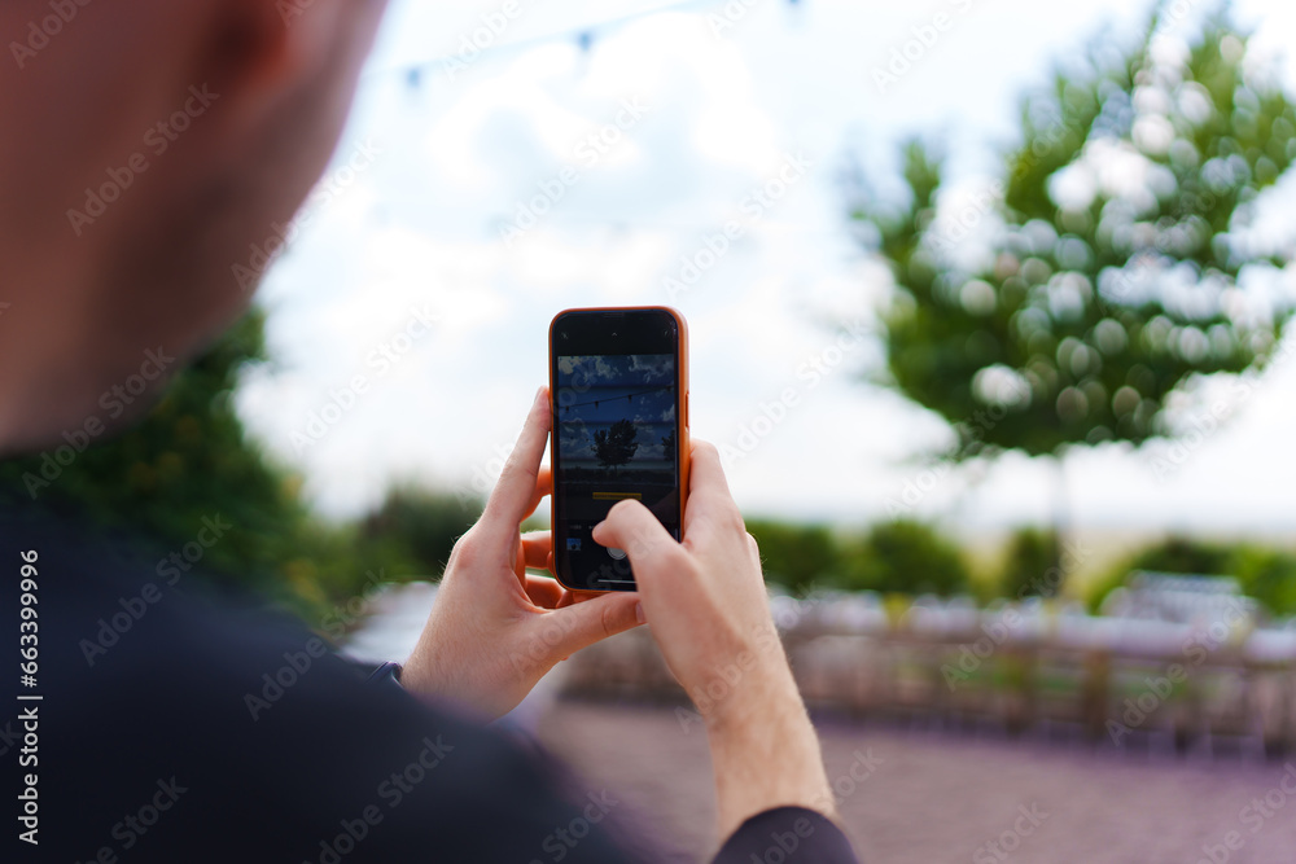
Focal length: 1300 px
**longest dimension the orange phone case at column 678, row 412
Use m.**
I'd say 0.150 m.

**Does the width of the orange phone case at column 678, row 412 exceed 0.1 m?**
no

**For a 0.03 m opening, is the smartphone at column 614, row 430 narrow enough?**
no

**What depth would a depth sensor at the camera report for the smartphone at column 614, row 430 in m?**
I'd estimate 0.662 m.

